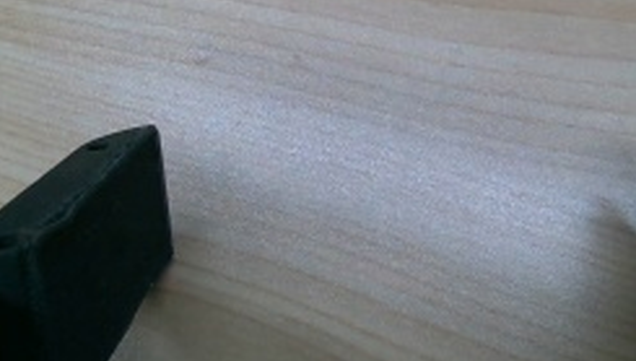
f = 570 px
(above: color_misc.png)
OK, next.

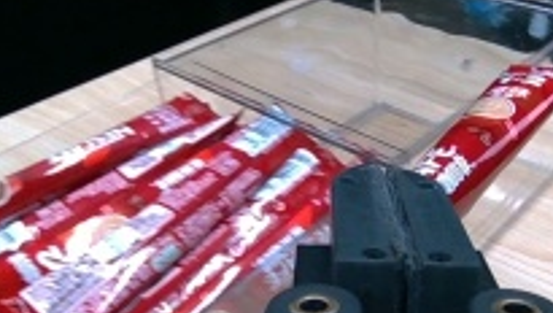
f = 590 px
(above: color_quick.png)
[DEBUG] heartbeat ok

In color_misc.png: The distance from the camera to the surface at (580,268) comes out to 10 centimetres.
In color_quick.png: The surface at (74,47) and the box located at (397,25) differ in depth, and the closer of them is the box located at (397,25).
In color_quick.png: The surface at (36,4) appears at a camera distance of 129 centimetres.
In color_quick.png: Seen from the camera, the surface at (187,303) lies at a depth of 19 centimetres.
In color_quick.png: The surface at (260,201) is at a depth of 23 centimetres.
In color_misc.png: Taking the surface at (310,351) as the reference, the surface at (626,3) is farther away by 2 centimetres.
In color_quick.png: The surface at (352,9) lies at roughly 41 centimetres from the camera.
